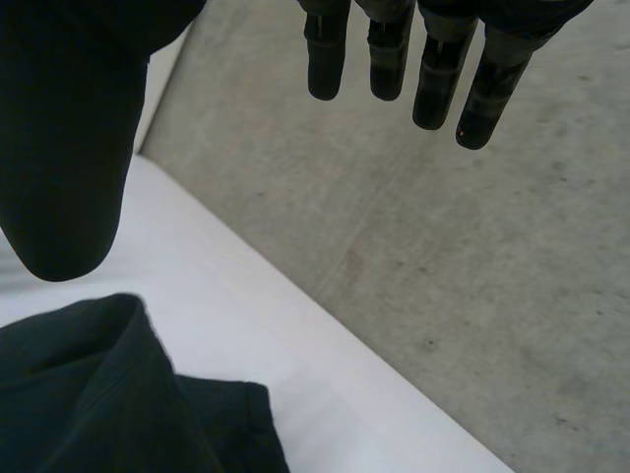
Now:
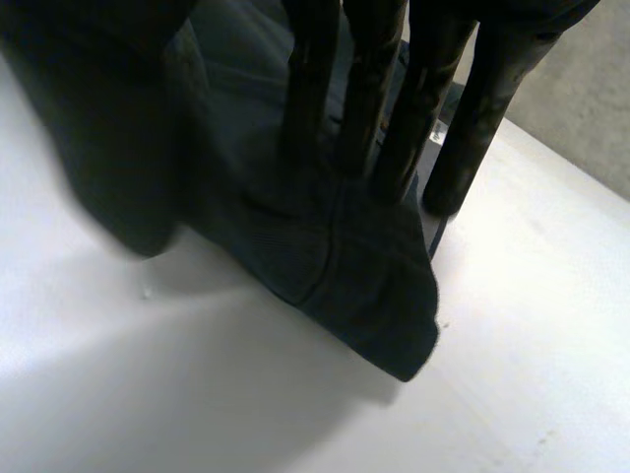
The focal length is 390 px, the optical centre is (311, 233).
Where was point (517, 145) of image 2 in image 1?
[325, 342]
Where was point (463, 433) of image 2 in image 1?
out of view
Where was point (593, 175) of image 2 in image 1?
[387, 361]
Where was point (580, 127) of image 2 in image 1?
[374, 321]
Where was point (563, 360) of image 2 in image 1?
out of view
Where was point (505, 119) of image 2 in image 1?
[320, 311]
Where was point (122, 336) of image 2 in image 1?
out of view
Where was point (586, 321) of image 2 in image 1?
out of view
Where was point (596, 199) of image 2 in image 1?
[385, 391]
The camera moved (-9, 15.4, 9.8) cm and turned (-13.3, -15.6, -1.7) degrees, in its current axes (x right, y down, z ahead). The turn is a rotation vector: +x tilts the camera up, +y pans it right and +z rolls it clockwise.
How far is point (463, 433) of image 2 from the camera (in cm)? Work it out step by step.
Same point in image 1: out of view, so can't triangulate
Estimated depth ≈ 25.0 cm
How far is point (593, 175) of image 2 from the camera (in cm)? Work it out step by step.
Same point in image 1: (387, 361)
Lens distortion: small
With the camera's turn undone = (387, 361) rotated by (13.3, 15.6, 1.7) degrees = (497, 277)
Parallax in y = 277 - 175 = 102 px
Pixels from centre = 277 - 233 = 44 px
Depth = (focal length × move down - pixels from centre × move ahead) / parallax = (390 × 15.4 - 44 × 9.8) / 102 = (6006 - 431.2) / 102 = 5574.8 / 102 = 54.7 cm
